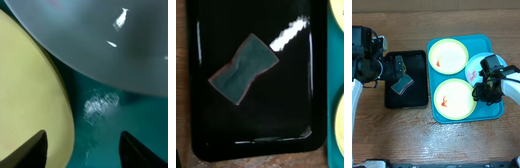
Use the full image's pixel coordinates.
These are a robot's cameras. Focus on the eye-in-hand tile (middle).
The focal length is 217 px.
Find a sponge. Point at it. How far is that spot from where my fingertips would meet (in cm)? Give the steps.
Where the fingertips would meet: pixel (283, 160), depth ≈ 9.5 cm
Sponge: pixel (243, 69), depth ≈ 29.9 cm
Forward = object depth - fingertip depth = 29.9 - 9.5 = 20.4 cm
Right of the fingertips ≈ -5.7 cm
Down from the fingertips ≈ -5.4 cm
Distance = √(forward² + right² + down²) = √(20.4² + (-5.7)² + (-5.4)²) = 21.9 cm
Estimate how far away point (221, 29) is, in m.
0.308
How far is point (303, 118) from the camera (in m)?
0.349
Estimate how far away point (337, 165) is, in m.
0.369
